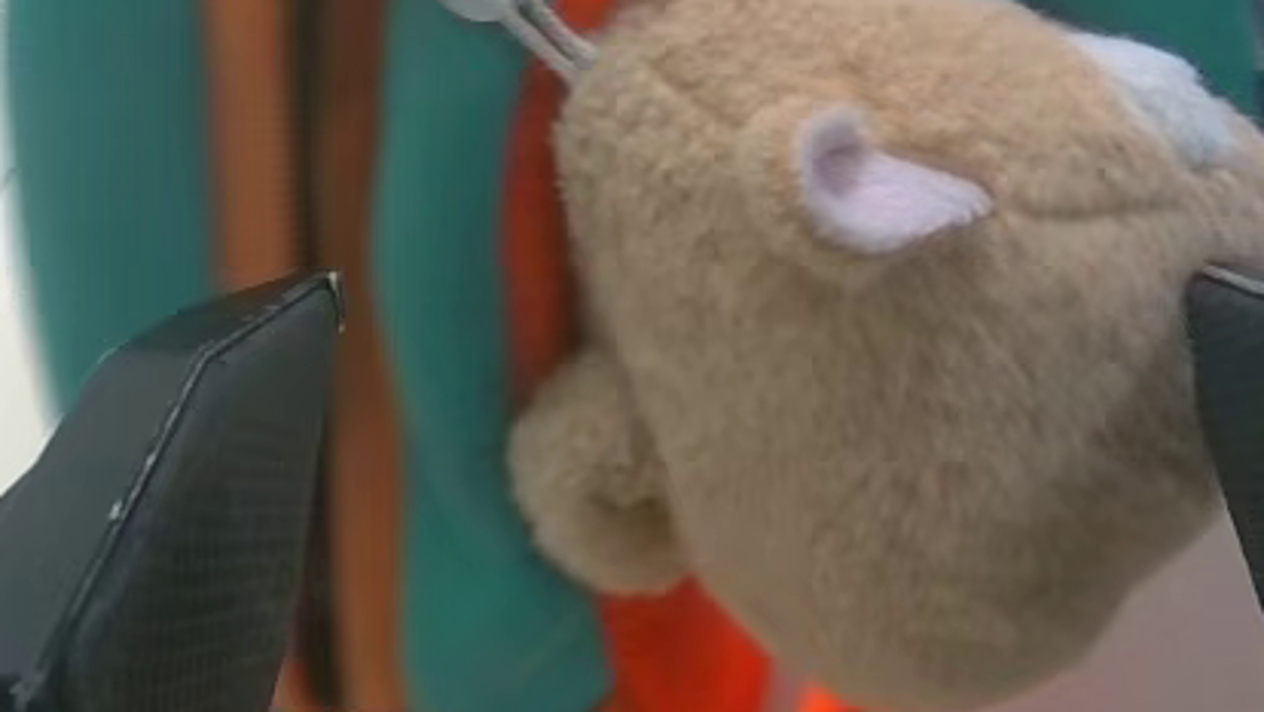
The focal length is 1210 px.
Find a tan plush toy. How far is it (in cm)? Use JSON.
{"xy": [899, 218], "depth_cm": 8.9}
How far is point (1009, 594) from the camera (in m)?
0.098
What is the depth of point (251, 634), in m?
0.078
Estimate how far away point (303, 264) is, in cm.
11.5
